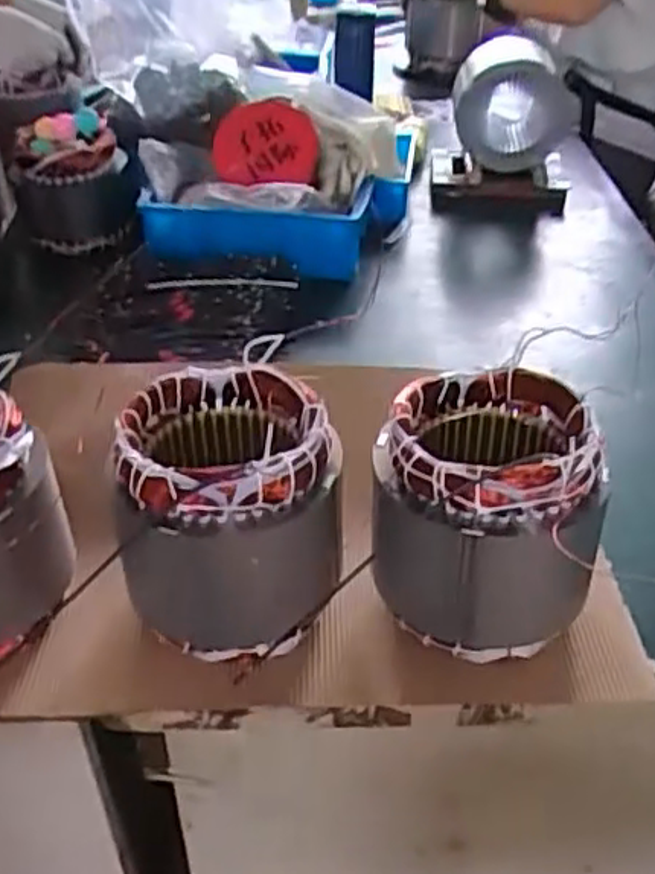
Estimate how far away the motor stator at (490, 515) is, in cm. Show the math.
Endpoints: (490, 368), (490, 661)
Real span: about 20.6 cm
Span in pixels = 661 - 368 = 293 px
Focal length: about 900 px
Depth = focal length * real span / span in pixels = 900 * 20.6 / 293 = 63.3 cm
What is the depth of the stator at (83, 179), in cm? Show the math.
Endpoints: (80, 106), (80, 254)
Real span: about 19.1 cm
Span in pixels = 254 - 106 = 148 px
Depth = focal length * real span / span in pixels = 900 * 19.1 / 148 = 116.1 cm
